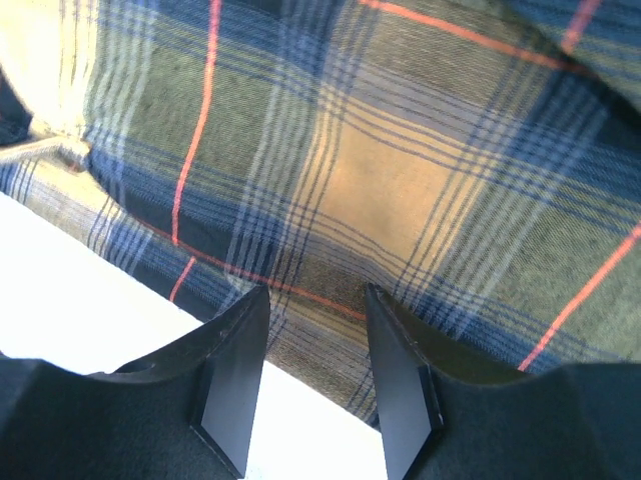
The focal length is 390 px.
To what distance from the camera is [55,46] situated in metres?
0.15

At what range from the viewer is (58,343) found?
23.4 centimetres

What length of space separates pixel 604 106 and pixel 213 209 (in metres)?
0.13

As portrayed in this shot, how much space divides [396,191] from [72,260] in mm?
171

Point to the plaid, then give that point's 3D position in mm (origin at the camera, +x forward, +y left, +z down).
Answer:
[401, 180], at (128, -26, -21)

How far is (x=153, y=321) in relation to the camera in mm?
193

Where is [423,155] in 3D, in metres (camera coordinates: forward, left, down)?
(0.123, -0.032, -0.028)

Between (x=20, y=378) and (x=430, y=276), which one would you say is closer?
(x=20, y=378)

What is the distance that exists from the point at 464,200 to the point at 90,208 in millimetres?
151

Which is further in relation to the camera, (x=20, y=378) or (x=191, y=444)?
(x=191, y=444)

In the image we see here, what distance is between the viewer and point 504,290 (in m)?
0.13

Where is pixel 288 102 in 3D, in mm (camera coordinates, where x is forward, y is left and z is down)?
(130, 11, -47)

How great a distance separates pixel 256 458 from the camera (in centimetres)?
20.0

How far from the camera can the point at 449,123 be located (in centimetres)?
11.8

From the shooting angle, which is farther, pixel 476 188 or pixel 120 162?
pixel 120 162

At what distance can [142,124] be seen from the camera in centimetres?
14.9

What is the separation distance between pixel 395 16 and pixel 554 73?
0.05 meters

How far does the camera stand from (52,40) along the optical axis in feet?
0.51
